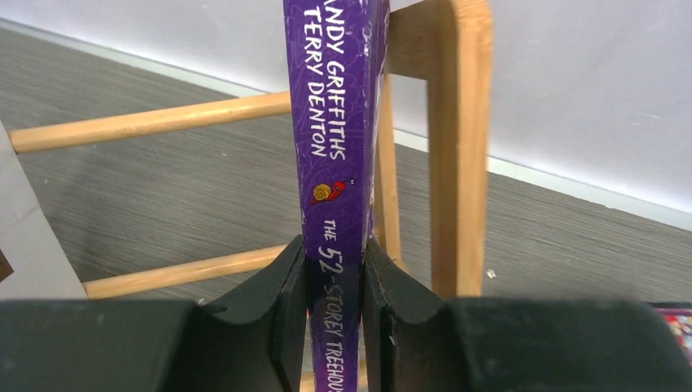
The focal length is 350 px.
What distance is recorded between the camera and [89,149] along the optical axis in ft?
1.18

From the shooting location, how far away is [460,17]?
0.11 metres

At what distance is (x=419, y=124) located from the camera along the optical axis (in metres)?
0.37

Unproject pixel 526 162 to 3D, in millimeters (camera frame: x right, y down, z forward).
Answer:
(197, -41, 374)

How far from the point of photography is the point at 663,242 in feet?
1.13

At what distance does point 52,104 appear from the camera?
37.6cm

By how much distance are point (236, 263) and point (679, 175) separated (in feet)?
1.35

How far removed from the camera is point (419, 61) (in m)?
0.14

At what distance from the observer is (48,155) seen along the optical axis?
1.159 ft

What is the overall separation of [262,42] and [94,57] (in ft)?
0.71

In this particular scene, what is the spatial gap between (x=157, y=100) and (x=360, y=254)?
14.43 inches

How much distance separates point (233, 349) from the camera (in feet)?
0.16

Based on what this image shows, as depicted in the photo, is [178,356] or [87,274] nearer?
[178,356]

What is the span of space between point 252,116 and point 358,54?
0.579 feet

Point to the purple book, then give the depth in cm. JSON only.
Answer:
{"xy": [334, 122], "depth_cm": 8.5}

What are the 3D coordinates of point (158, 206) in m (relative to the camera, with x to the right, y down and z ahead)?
(-0.176, 0.005, 0.338)

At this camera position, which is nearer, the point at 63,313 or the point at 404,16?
the point at 63,313

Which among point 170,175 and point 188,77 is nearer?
point 170,175
